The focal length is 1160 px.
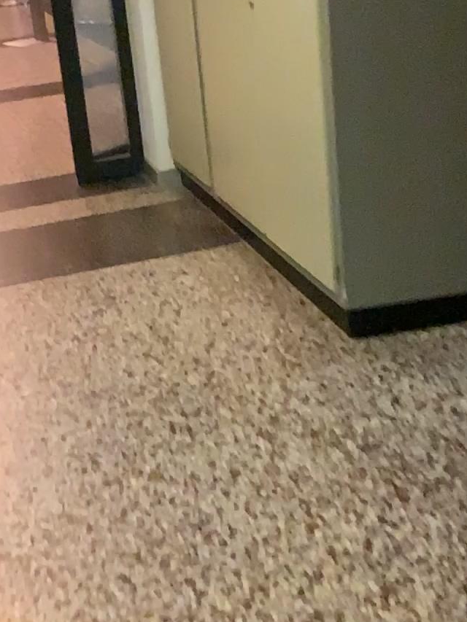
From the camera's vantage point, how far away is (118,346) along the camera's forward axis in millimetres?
3659

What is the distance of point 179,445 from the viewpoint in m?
3.02

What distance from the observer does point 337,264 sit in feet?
11.2

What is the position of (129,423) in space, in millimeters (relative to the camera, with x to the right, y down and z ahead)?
(-284, 306, 3164)

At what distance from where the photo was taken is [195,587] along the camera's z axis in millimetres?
2433

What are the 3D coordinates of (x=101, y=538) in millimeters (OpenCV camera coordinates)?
(-299, 516, 2637)

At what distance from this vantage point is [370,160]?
3320mm

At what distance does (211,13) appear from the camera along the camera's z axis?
415 centimetres

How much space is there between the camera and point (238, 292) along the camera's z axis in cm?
402

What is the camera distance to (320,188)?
3391 mm

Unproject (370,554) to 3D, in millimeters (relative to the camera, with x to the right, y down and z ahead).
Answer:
(289, 516, 2495)

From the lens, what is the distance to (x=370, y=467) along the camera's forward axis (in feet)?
9.30
